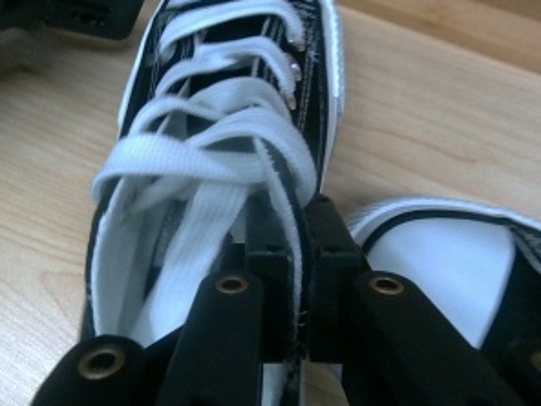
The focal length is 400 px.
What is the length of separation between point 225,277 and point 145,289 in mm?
53

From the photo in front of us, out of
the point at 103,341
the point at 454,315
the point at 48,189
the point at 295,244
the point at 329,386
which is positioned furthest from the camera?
the point at 48,189

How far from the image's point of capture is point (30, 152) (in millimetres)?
180

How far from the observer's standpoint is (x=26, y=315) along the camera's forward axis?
0.509 feet

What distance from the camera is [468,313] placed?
0.372 ft

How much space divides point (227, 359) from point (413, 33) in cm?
20.1

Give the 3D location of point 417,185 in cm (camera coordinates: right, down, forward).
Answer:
(6.4, -0.8, 17.9)

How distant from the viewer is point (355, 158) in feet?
0.599

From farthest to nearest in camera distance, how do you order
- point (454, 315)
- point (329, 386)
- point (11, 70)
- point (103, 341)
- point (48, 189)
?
point (11, 70) → point (48, 189) → point (329, 386) → point (454, 315) → point (103, 341)

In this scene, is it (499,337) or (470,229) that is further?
(470,229)

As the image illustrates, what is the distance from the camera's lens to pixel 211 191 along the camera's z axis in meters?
0.109

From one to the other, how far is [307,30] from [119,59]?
0.340 ft

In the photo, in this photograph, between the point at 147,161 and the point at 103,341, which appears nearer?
the point at 103,341

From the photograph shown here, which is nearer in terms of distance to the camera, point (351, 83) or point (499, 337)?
point (499, 337)

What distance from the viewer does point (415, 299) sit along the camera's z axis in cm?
7.1

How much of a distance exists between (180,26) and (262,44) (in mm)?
36

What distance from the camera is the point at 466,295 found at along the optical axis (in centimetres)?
11.5

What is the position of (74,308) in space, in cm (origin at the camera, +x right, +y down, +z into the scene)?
(-8.1, 4.3, 15.7)

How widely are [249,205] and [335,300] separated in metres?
0.035

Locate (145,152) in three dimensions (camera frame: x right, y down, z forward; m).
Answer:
(-0.032, -0.013, 0.098)

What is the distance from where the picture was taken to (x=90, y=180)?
17.6cm

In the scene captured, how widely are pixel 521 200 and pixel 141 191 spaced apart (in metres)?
0.160

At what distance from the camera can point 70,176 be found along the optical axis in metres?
0.176
